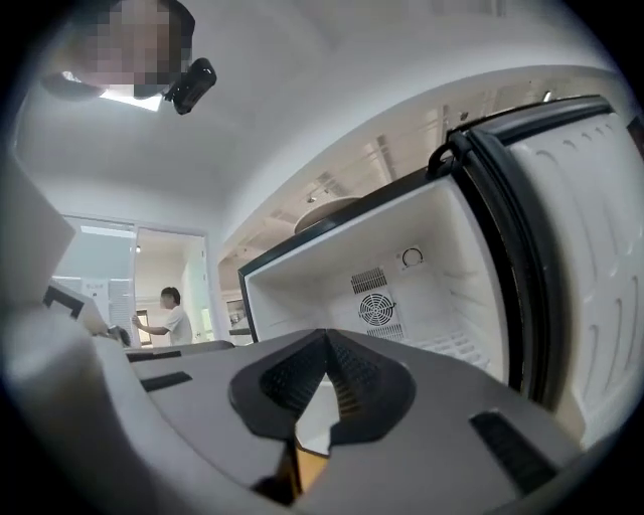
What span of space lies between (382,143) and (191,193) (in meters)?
3.492

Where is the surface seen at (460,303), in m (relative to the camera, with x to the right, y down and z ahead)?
(0.238, 0.084, 0.213)

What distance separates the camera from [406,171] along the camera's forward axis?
3.419m

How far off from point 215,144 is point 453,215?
295.2 centimetres

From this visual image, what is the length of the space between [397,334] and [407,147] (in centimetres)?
383.7

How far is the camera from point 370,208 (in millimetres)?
171

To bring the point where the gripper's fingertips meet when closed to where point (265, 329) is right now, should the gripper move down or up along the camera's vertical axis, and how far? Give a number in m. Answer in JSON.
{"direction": "down", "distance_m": 0.094}

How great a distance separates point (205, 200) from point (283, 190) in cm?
158.6

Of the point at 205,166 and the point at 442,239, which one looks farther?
the point at 205,166

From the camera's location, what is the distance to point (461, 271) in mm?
172

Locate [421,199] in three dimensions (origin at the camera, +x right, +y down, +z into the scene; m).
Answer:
(0.109, -0.065, 0.153)

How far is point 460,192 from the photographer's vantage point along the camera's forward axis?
123 millimetres

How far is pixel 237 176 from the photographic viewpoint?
5.953 feet

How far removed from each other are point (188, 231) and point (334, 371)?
2.408 metres

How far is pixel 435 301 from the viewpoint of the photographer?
0.291 metres

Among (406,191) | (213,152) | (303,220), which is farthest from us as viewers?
(213,152)

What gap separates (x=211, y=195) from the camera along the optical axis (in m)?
2.010

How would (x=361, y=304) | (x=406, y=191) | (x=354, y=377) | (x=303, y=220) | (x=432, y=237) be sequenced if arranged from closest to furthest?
(x=354, y=377) < (x=406, y=191) < (x=303, y=220) < (x=432, y=237) < (x=361, y=304)

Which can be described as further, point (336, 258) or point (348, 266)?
point (348, 266)

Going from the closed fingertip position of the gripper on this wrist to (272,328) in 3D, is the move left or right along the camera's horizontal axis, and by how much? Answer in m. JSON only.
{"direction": "left", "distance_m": 0.106}

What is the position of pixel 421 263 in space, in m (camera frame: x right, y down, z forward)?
(0.215, 0.015, 0.312)

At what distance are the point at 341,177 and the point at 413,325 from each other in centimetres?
351.6

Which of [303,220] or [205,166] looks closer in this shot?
[303,220]

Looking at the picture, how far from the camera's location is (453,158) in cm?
11.3

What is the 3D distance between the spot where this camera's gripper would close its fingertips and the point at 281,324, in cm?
24.7

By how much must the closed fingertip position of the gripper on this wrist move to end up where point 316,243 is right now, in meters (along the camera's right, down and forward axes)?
(-0.006, -0.070, 0.103)

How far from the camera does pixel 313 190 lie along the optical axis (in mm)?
3025
